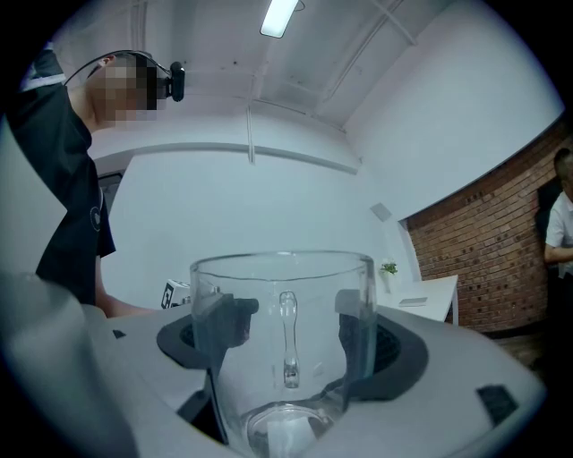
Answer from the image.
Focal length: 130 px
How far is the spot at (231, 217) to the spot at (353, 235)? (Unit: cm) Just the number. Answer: 95.2
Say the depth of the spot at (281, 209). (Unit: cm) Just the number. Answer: 90.7
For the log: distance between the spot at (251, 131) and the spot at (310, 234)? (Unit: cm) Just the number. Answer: 104.5
